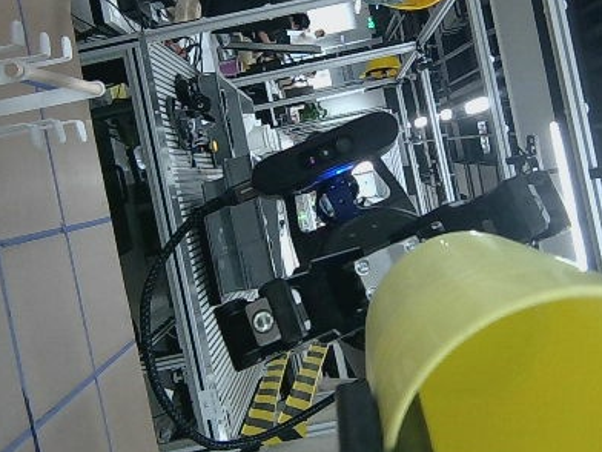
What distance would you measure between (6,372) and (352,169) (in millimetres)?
686

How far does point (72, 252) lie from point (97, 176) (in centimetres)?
22.9

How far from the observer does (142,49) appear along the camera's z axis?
1.810m

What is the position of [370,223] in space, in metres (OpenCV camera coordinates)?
(0.033, -0.001, 0.339)

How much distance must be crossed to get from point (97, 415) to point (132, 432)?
0.164 metres

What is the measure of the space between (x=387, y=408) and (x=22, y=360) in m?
0.898

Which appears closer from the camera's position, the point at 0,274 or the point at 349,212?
the point at 349,212

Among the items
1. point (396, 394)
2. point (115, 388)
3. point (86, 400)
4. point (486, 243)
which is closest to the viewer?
point (396, 394)

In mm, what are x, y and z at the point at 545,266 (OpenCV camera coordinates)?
(55, 9, 158)

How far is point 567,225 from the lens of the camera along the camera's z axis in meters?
0.283

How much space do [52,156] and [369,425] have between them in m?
1.106

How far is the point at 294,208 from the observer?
36.9cm

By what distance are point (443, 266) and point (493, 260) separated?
0.013m

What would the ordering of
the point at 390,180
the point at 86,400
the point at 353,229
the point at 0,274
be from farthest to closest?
the point at 86,400 > the point at 0,274 > the point at 390,180 > the point at 353,229

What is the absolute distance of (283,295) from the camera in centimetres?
30.5

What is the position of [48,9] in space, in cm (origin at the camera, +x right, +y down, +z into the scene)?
(-44.6, -38.1, 124.0)

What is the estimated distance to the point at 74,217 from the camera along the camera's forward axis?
120.3 cm

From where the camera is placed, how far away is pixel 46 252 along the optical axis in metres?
1.077

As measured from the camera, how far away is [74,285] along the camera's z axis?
1.157m

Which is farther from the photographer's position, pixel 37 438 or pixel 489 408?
pixel 37 438

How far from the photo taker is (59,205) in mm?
1147

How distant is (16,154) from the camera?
102.3 cm

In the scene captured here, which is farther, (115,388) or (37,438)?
(115,388)
